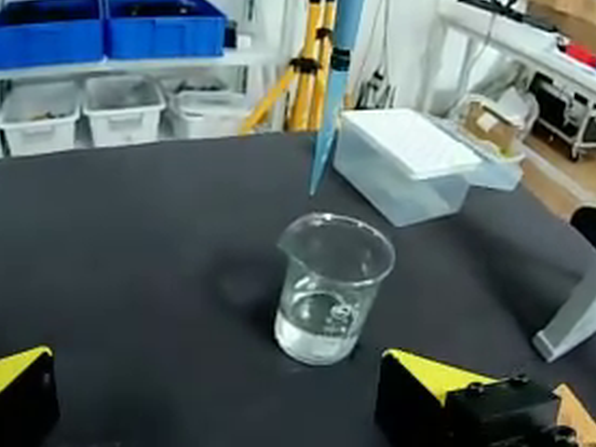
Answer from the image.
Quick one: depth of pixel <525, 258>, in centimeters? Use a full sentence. Pixel <525, 258> is at a depth of 43 cm.
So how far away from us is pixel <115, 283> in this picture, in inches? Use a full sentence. The camera is separated from pixel <115, 283> by 13 in.
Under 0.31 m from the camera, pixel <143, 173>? no
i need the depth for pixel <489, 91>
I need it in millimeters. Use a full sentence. From the lens, pixel <489, 91> is about 2987 mm away.
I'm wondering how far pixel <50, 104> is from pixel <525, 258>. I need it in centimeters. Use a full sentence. Between pixel <525, 258> and pixel <50, 104>, the distance is 182 cm.
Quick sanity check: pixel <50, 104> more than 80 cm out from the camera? yes
